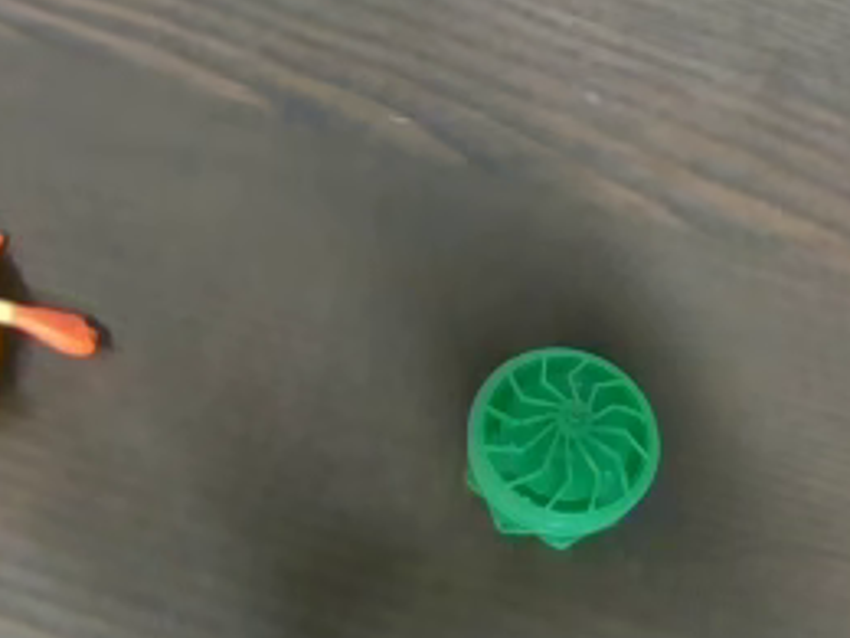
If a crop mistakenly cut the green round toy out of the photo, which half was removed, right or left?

right

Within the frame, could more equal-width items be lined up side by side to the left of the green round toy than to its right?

yes

